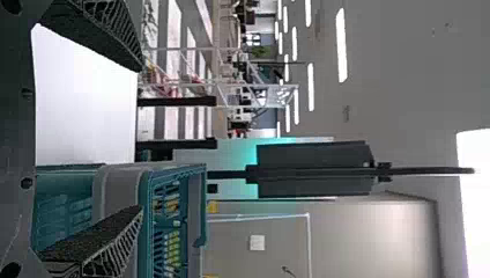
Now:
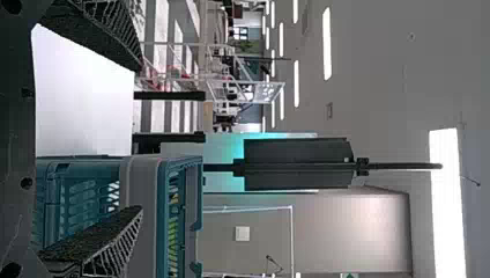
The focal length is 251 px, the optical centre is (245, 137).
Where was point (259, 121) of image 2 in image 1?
[274, 126]
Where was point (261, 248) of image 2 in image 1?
[277, 258]
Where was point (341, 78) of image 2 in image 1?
[358, 80]
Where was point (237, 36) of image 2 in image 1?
[250, 42]
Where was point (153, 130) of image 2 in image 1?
[166, 137]
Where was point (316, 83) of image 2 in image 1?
[331, 86]
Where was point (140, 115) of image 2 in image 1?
[153, 122]
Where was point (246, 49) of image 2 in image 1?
[259, 54]
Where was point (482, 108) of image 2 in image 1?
out of view
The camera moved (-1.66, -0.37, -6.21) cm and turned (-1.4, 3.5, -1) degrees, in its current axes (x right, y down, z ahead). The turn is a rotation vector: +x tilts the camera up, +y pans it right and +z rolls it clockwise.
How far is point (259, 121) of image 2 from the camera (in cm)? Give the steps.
Same point in image 1: (274, 126)
Lens distortion: small
Corrected for the turn = (274, 126) rotated by (1.4, -3.5, 1) degrees = (259, 120)
Parallax in y = 120 - 121 = -1 px, too small to triangulate
Depth by eye ~ 648.1 cm
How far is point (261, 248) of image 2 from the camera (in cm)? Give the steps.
Same point in image 1: (277, 258)
Lens distortion: small
Corrected for the turn = (277, 258) rotated by (1.4, -3.5, 1) degrees = (259, 250)
Parallax in x = 259 - 261 = -2 px, too small to triangulate
Depth by eye ~ 225.7 cm
